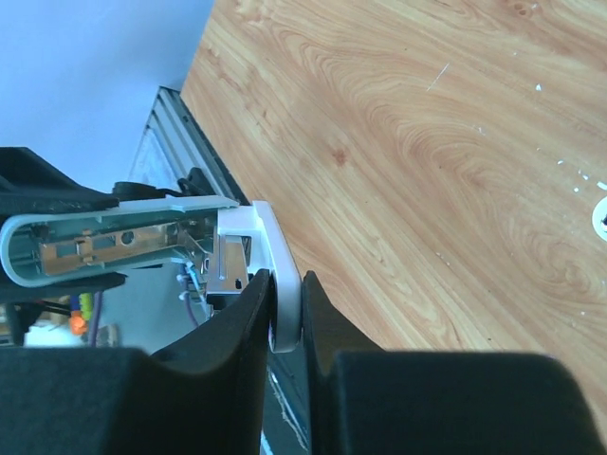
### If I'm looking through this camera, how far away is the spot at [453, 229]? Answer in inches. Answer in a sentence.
From where the picture was taken, the spot at [453, 229] is about 10.9 inches away.

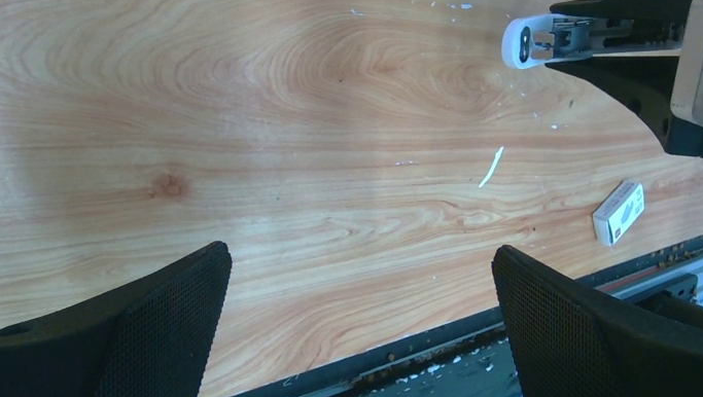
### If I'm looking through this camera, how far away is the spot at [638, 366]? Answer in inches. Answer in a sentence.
From where the picture was taken, the spot at [638, 366] is about 2.7 inches away.

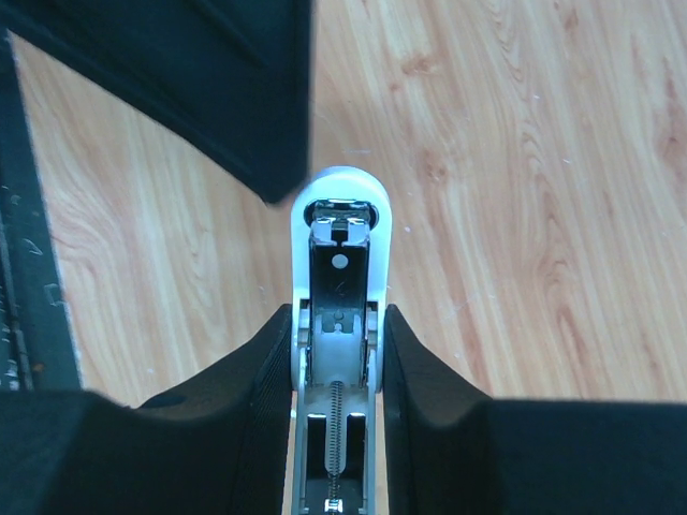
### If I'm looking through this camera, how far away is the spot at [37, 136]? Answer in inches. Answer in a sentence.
From where the picture was taken, the spot at [37, 136] is about 11.6 inches away.

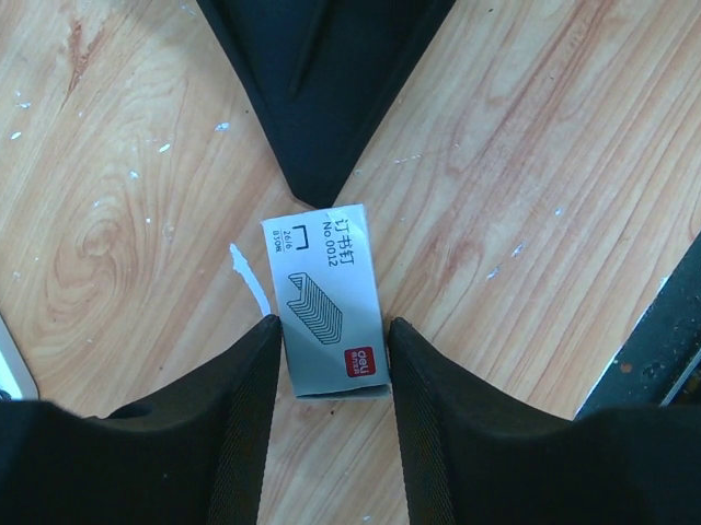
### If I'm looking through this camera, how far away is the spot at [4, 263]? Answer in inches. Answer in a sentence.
From where the picture was taken, the spot at [4, 263] is about 6.4 inches away.

